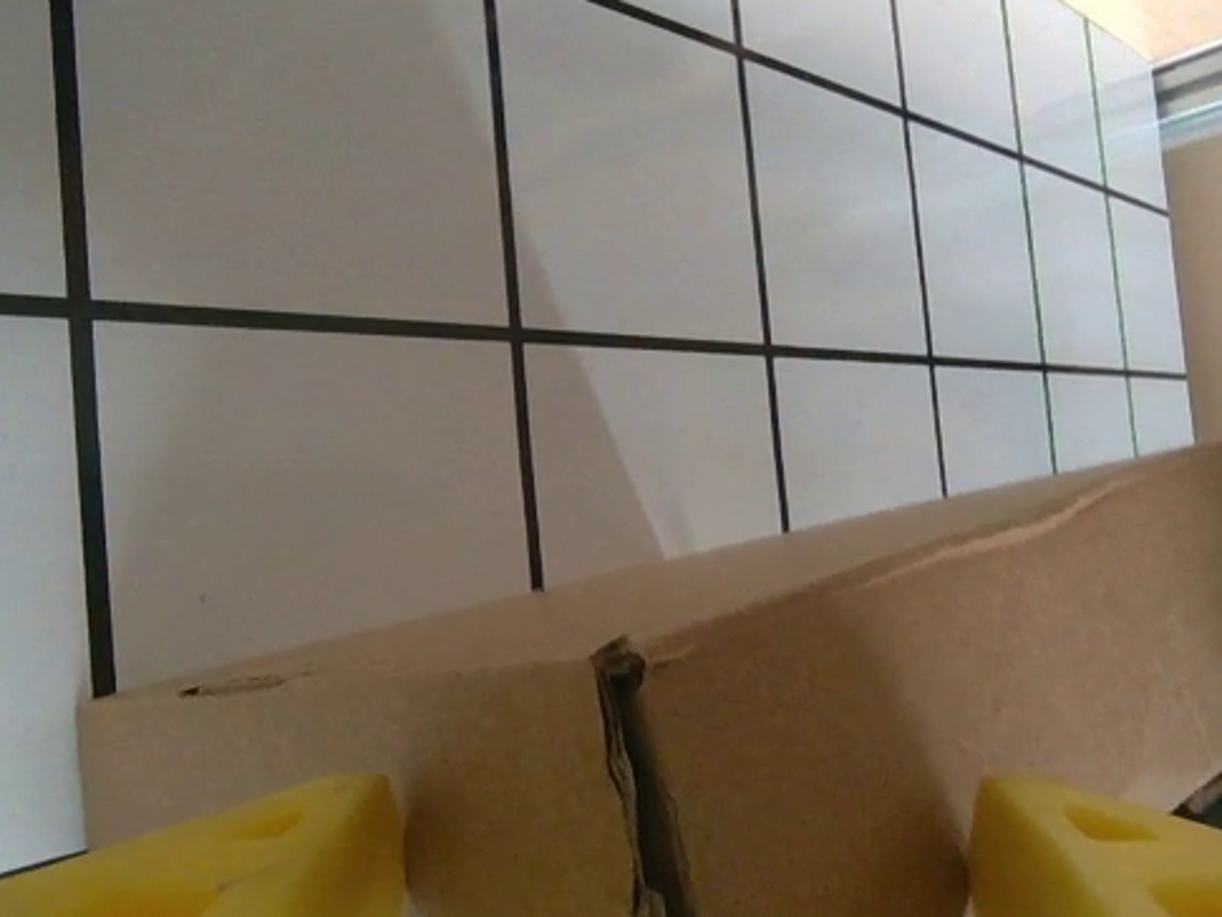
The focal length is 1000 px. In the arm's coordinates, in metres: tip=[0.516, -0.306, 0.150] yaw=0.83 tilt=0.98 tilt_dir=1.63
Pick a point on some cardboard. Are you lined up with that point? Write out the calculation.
Cardboard: pixel (689, 840)
Where the gripper would land, going straight down: (680, 819)
Offset right in the picture: about -0.014 m
Offset up in the picture: about 0.002 m
Picture right, in the arm's axes = (cos(yaw), sin(yaw)) = (cos(0.83), sin(0.83)) = (0.675, 0.738)
Picture up, in the arm's axes = (-sin(yaw), cos(yaw)) = (-0.738, 0.675)
Move = offset right * picture right + offset up * picture up = -0.014 * (0.675, 0.738) + 0.002 * (-0.738, 0.675) = (-0.011, -0.009) m
New position = tip + move = (0.516, -0.306) + (-0.011, -0.009) = (0.505, -0.315) m
Distance to move = sqrt((-0.011)^2 + (-0.009)^2) = 0.014 m
Lined up (within 0.02 m)? 0.014 < 0.02, so yes
